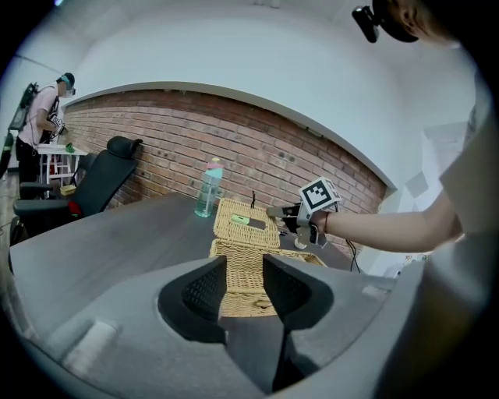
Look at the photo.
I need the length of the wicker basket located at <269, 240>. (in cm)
17.8 centimeters
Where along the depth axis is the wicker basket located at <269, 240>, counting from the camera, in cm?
30.3 centimeters
